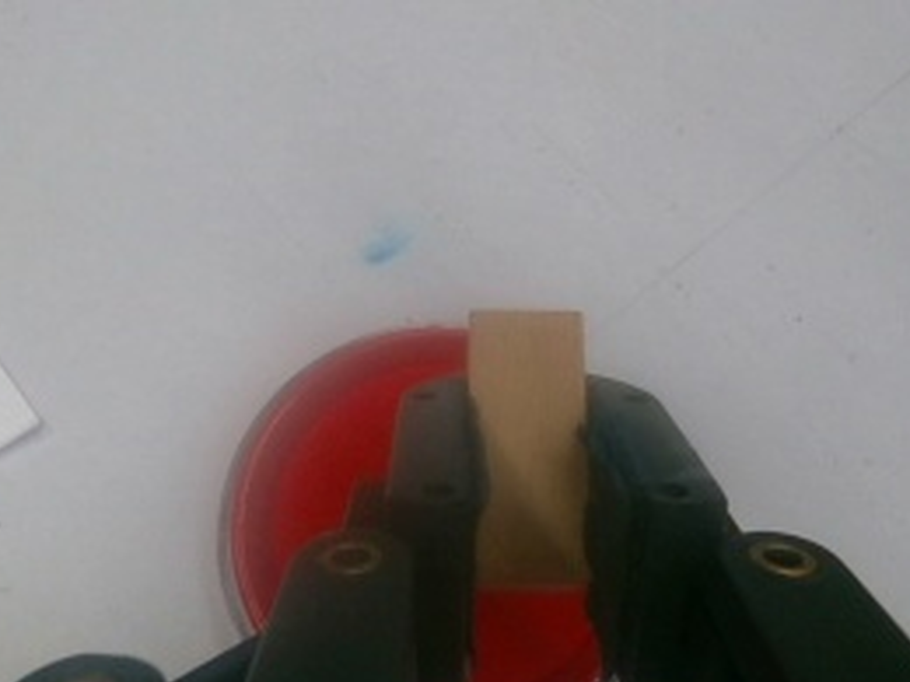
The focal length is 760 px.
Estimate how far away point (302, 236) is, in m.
0.17
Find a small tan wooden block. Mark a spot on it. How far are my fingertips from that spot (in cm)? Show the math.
Where the fingertips would meet: at (520, 463), depth ≈ 11.2 cm
Small tan wooden block: at (526, 344), depth ≈ 9.9 cm
Forward = object depth − fingertip depth = 9.9 − 11.2 = -1.3 cm
Right of the fingertips ≈ 0.0 cm
Down from the fingertips ≈ -1.6 cm
Distance = √(forward² + right² + down²) = √((-1.3)² + 0.0² + (-1.6)²) = 2.1 cm
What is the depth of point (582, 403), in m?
0.10
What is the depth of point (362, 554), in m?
0.07
